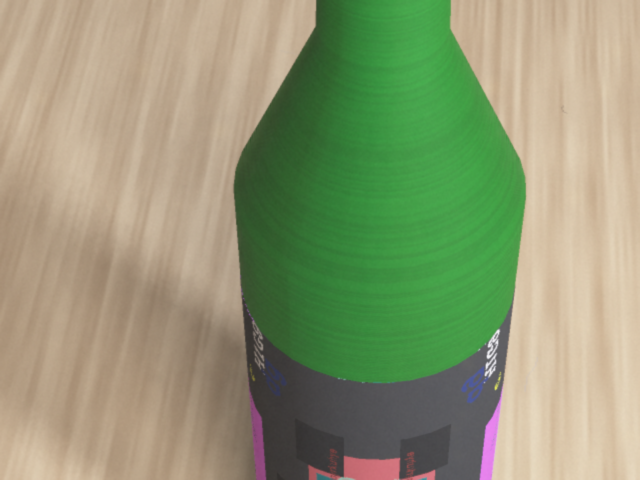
### What's the range from the camera to the point at (531, 279) in centimetres?
63.6 cm.

### What distance separates the point at (281, 426) from the point at (238, 372) in centimetres?
15.4 cm.

### Please identify which of the point at (325, 454) and the point at (238, 372) is nearest the camera.
The point at (325, 454).

### Please compute the straight-line distance between the point at (531, 279) and the point at (325, 454). [centimetres]
20.8 cm.

### I need to know which is nearer the camera, the point at (438, 149) or the point at (26, 215).
The point at (438, 149).

